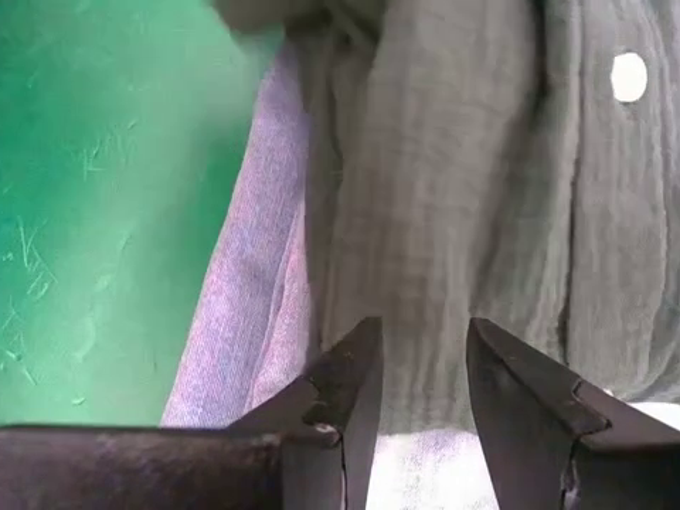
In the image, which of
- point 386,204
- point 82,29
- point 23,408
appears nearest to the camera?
point 386,204

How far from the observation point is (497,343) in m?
0.087

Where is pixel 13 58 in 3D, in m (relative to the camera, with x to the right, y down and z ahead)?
(-0.149, -0.090, 0.219)

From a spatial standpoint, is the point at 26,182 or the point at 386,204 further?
the point at 26,182

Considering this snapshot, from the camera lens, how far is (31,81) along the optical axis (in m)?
0.217

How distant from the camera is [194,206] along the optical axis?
21.3 cm

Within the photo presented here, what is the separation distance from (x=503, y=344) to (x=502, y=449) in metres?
0.019

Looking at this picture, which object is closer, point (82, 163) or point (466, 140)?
point (466, 140)

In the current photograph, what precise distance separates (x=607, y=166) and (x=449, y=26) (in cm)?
6.3

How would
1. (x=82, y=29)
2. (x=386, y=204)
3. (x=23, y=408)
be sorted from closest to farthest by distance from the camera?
(x=386, y=204) → (x=23, y=408) → (x=82, y=29)

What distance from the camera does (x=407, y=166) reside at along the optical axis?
128 mm

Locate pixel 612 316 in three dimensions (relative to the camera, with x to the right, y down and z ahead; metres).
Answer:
(0.081, 0.018, 0.130)

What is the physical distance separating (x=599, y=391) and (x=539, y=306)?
6.0 cm

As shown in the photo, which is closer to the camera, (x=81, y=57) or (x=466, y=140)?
(x=466, y=140)

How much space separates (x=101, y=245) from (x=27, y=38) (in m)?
0.111

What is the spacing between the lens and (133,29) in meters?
0.238

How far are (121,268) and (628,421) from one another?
191mm

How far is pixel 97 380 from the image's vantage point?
0.181 metres

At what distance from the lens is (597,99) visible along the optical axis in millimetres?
135

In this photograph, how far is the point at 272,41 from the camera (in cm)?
25.2

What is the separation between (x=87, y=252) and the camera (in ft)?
0.644

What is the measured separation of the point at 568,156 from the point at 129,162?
183 millimetres

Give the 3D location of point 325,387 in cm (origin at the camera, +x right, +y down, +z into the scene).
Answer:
(-0.2, 2.0, 7.0)
